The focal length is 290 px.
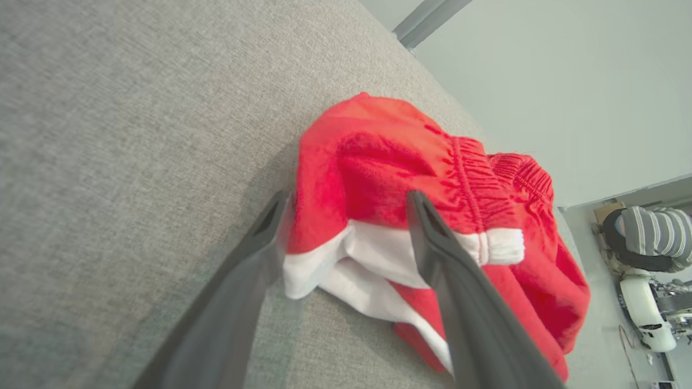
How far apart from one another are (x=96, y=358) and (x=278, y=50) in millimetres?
165

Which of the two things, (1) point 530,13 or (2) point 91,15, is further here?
(1) point 530,13

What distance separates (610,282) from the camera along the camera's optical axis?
210.1 cm

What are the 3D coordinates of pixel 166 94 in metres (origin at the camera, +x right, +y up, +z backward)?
(-0.077, 0.043, -0.117)

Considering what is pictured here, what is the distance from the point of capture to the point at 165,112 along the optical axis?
0.115 meters

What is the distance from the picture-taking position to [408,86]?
261 mm

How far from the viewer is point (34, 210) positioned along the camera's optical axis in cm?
8.2

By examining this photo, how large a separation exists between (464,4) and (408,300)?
24.99 inches

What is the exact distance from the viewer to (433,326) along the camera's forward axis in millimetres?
119

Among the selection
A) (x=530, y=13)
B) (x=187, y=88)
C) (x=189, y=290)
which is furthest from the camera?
(x=530, y=13)

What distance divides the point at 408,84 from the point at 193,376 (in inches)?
10.38

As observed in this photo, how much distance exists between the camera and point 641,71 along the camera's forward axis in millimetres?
592

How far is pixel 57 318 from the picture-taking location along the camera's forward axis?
0.079 meters

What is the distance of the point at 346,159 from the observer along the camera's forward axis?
4.80 inches

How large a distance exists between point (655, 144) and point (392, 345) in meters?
1.029

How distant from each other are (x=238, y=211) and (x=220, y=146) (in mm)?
31

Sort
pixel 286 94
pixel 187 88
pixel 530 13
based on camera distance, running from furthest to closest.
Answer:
pixel 530 13
pixel 286 94
pixel 187 88

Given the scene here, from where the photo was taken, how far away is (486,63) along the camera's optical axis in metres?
0.650

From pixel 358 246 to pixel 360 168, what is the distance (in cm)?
3.3

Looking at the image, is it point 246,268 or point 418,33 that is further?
point 418,33

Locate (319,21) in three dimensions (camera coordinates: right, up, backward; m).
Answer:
(-0.020, 0.129, -0.207)

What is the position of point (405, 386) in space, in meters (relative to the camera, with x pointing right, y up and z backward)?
(0.031, -0.101, -0.152)
